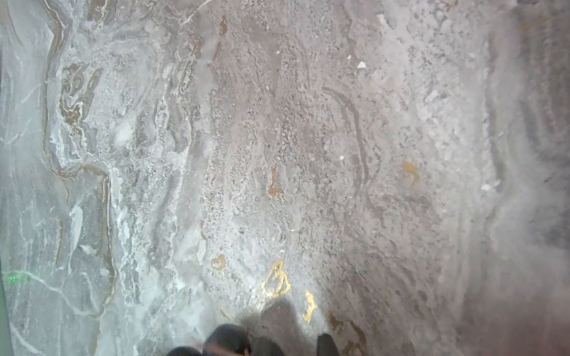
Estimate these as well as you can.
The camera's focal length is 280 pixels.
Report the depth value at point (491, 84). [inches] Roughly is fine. 4 inches
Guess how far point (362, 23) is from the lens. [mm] 136 millimetres
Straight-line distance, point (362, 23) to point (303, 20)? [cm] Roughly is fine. 3 centimetres
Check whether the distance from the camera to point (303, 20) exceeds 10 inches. no
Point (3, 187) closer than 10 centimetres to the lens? no
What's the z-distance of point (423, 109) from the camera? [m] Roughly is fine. 0.12 metres
